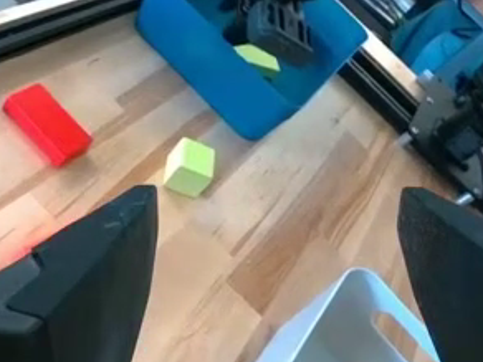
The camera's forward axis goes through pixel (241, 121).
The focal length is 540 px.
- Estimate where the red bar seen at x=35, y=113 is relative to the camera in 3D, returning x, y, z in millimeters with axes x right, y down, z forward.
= (-147, -6, 384)
